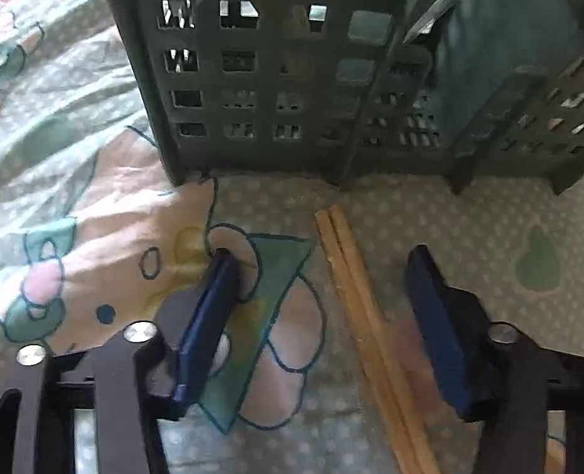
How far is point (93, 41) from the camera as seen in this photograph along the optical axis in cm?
14.7

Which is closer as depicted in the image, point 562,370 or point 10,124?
point 562,370

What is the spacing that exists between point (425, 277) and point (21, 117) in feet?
0.547

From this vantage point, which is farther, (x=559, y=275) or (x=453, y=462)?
(x=559, y=275)

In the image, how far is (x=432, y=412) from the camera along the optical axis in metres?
0.111

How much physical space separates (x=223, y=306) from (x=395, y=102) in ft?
0.244

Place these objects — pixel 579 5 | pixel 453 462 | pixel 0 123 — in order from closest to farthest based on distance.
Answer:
pixel 579 5 → pixel 453 462 → pixel 0 123

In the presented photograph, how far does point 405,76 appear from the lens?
89 millimetres

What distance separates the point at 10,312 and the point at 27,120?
0.263 ft

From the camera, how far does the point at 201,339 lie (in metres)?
0.090

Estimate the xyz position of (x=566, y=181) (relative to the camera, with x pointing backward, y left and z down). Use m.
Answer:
(-0.142, -0.124, -0.020)

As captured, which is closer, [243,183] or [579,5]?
[579,5]

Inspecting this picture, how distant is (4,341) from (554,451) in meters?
0.195

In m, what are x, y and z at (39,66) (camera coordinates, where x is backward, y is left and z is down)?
(-0.139, 0.120, -0.072)

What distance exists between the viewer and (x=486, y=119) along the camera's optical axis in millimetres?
109

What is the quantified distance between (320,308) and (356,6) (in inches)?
3.41

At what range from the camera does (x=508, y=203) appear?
0.143m

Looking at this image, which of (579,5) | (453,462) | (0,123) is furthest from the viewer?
(0,123)

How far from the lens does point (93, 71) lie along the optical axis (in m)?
0.141

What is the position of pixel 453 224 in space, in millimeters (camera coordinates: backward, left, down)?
(-136, -60, -3)

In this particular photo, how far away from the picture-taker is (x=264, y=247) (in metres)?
0.124

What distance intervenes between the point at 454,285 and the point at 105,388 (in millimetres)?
112

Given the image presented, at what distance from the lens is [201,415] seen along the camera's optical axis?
0.104m
